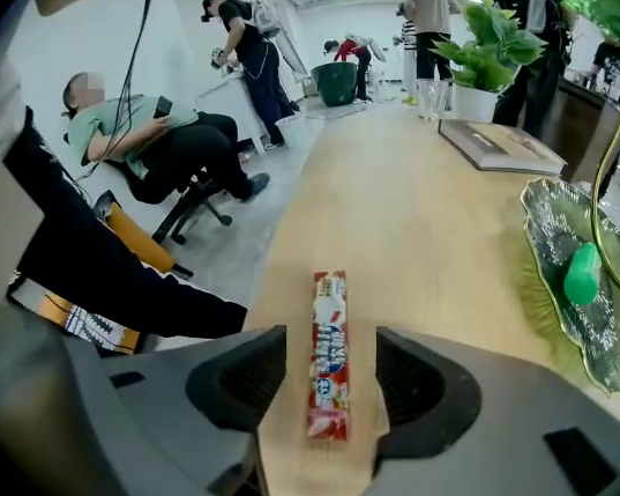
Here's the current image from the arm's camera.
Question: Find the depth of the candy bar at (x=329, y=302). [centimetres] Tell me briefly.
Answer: Approximately 12.8 cm.

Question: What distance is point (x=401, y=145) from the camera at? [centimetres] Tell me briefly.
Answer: 26.6 cm or so.

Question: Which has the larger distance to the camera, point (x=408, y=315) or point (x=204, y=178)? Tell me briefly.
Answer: Point (x=204, y=178).

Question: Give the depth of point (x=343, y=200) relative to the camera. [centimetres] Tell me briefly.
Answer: Depth: 20.9 cm.

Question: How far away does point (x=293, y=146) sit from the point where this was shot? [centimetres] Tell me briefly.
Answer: Depth: 148.9 cm.

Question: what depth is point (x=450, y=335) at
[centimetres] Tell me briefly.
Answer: Roughly 9.4 cm from the viewpoint.

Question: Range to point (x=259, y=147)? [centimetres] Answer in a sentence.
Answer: Point (x=259, y=147) sits about 160.8 cm away.

